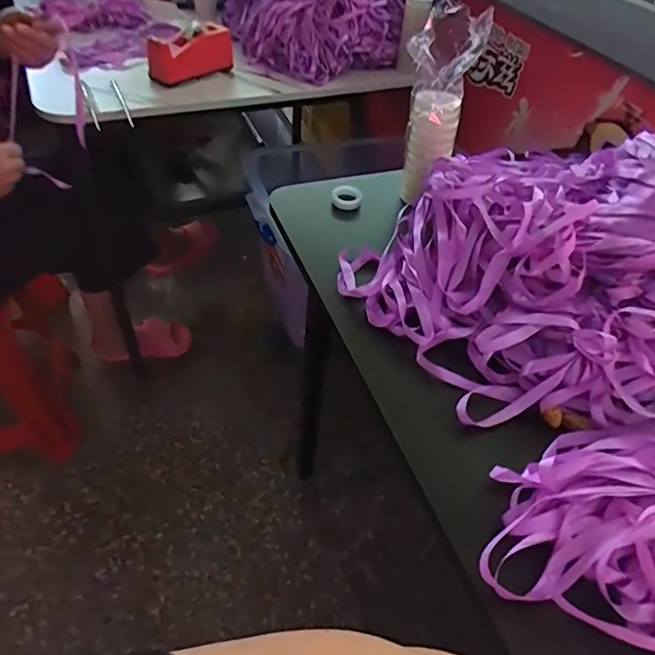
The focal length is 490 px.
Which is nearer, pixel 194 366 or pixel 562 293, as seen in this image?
pixel 562 293

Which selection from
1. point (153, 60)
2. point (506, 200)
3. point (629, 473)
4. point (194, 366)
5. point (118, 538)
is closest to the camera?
point (629, 473)

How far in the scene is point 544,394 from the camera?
0.385 meters

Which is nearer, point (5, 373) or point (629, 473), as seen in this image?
point (629, 473)

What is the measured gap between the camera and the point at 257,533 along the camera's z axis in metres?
1.078

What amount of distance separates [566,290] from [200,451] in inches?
39.78

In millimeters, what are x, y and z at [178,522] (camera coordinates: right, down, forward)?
(-330, 431, 1074)

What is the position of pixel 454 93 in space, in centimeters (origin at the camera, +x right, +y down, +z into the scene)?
(13.3, -24.5, 50.8)

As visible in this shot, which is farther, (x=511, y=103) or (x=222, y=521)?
(x=222, y=521)

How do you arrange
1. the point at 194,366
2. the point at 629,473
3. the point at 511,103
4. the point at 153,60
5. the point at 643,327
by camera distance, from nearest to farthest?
1. the point at 629,473
2. the point at 643,327
3. the point at 153,60
4. the point at 511,103
5. the point at 194,366

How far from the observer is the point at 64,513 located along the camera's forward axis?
109.3cm

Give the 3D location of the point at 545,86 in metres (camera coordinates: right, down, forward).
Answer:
(0.387, -0.429, 0.864)

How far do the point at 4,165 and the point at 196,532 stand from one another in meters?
0.798

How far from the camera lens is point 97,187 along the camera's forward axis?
1.030 metres

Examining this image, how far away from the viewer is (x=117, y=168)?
0.989 metres

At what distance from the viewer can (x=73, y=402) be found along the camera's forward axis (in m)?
1.259

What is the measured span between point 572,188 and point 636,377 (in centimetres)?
22.4

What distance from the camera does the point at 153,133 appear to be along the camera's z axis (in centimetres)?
92.7

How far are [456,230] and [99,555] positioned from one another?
101.8 cm

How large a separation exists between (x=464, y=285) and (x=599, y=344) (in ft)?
0.422

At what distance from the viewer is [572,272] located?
0.412 m

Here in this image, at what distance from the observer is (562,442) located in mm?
362

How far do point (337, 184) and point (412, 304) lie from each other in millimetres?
223
